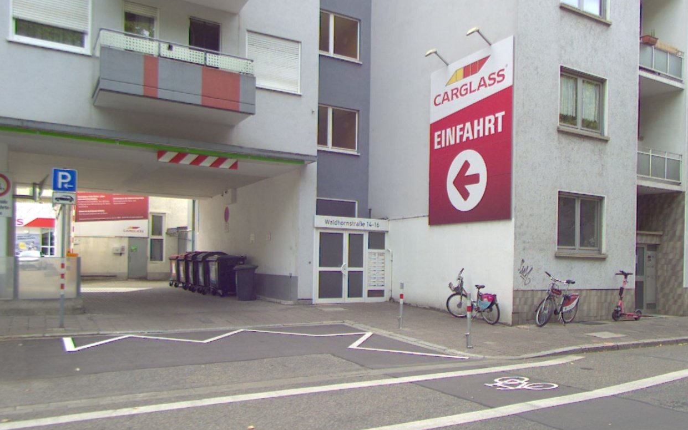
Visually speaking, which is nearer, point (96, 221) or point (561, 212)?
point (561, 212)

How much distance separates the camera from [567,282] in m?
13.2

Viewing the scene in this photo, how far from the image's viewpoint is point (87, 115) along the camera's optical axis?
12.8m

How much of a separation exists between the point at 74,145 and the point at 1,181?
176 centimetres

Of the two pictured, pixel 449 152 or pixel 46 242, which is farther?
pixel 46 242

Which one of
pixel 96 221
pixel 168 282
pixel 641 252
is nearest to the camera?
pixel 641 252

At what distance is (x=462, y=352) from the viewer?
350 inches

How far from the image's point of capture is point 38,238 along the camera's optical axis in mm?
47259

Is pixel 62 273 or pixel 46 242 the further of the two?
pixel 46 242

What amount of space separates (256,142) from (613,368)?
10.2 m

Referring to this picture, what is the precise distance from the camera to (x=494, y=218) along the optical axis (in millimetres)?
12693

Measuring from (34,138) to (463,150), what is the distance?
396 inches

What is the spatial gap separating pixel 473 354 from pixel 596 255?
682cm

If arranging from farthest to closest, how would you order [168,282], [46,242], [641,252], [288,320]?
[46,242]
[168,282]
[641,252]
[288,320]

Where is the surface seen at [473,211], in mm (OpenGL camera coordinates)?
(3127, 83, -13264)

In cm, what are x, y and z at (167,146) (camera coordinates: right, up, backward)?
(-428, 157, -1346)

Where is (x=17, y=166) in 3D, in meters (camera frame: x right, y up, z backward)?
(-10.10, 1.41, -17.18)

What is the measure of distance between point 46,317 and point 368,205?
32.2 ft

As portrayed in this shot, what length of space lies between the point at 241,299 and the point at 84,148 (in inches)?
213

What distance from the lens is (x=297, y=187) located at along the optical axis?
1530 centimetres

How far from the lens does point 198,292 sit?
56.9ft

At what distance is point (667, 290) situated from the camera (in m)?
15.8

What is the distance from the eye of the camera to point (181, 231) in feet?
90.1
